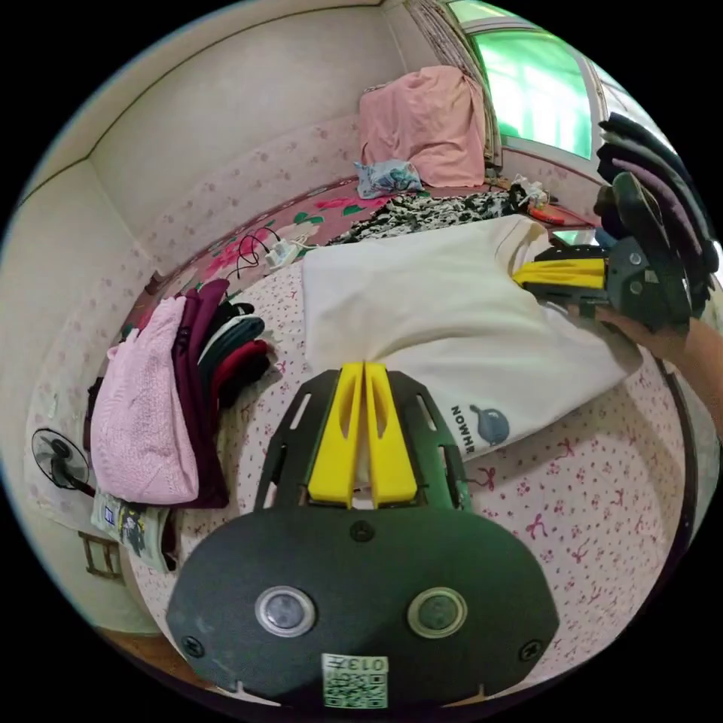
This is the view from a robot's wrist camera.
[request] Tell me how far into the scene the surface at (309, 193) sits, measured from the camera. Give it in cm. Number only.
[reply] 143.4
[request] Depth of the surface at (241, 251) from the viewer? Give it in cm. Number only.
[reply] 101.8
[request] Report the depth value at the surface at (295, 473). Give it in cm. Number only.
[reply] 6.5
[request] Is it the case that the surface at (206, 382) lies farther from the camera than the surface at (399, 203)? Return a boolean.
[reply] false
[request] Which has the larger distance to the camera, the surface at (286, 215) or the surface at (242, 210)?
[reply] surface at (242, 210)
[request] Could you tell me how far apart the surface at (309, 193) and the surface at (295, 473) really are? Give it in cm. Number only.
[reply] 210.5
